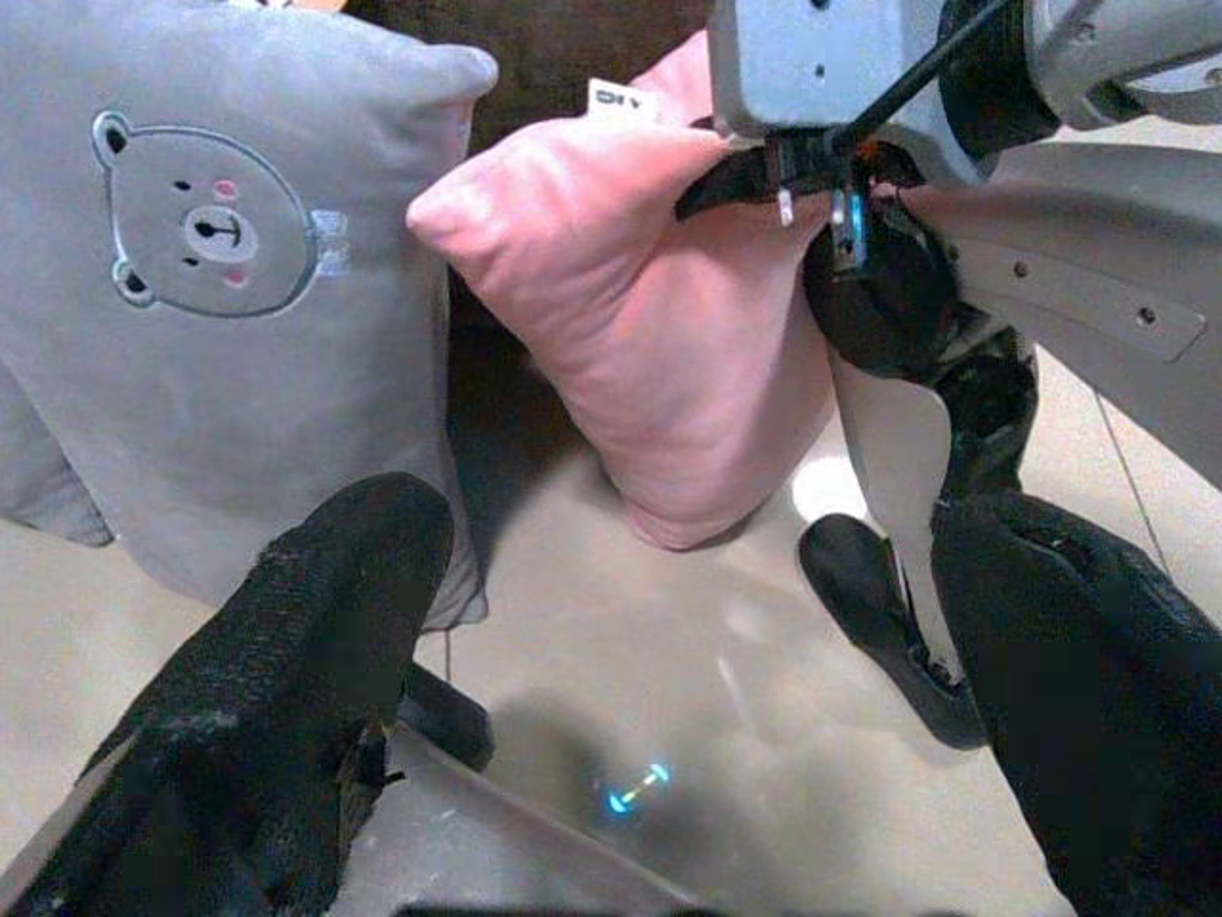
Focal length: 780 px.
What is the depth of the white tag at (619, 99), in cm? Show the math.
Actual size ≈ 2.8 cm
Edge pixels: (588, 98), (656, 102)
Size in the image = √((656 - 588)² + (102 - 98)²) = 68 px
Distance = focal length × actual size / size in the image = 780 × 2.8 / 68 = 32.1 cm
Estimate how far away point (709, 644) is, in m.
0.661
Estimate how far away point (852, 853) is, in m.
0.596
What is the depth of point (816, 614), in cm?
67.6
